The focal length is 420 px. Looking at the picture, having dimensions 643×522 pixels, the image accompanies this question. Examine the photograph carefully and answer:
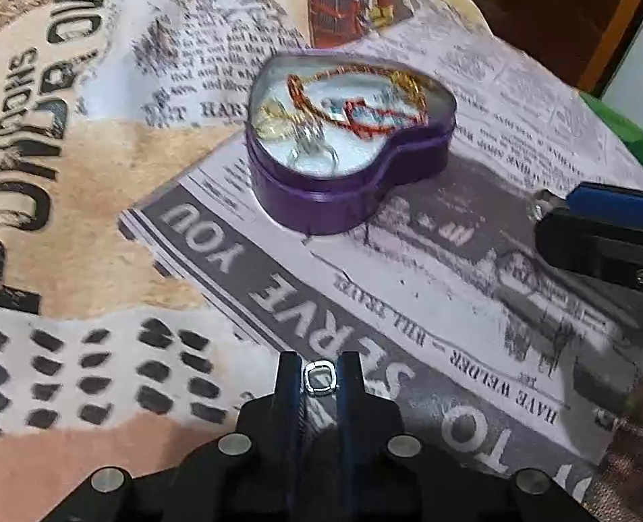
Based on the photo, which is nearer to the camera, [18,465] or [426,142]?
[18,465]

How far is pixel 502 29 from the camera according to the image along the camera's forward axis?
1.58m

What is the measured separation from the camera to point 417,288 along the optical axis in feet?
0.51

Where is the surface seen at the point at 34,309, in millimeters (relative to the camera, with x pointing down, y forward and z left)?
(17, 117, 98)

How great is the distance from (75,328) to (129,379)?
0.03 m

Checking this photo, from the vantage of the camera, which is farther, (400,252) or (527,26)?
(527,26)

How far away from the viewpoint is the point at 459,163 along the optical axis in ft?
0.66

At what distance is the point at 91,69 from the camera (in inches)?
7.22

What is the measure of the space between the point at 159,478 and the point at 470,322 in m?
0.12

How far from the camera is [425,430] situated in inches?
4.82

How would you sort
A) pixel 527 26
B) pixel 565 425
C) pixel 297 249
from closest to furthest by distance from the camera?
1. pixel 565 425
2. pixel 297 249
3. pixel 527 26

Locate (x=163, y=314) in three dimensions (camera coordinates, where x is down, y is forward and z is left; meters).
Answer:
(0.019, 0.136, 0.055)

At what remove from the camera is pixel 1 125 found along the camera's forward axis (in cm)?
18.2

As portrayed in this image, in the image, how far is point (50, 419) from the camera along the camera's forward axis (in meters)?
0.10

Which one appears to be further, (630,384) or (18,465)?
(630,384)

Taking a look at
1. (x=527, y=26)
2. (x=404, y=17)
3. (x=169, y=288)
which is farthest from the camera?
(x=527, y=26)

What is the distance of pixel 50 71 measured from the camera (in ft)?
0.66

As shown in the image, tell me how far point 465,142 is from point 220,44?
0.524ft

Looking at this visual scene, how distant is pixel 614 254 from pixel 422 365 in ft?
0.24

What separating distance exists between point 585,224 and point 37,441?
167mm

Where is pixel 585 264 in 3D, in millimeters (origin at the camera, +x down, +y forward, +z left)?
(1, 102, -76)

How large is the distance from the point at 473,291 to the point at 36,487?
161 millimetres

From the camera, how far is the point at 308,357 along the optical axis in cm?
13.8
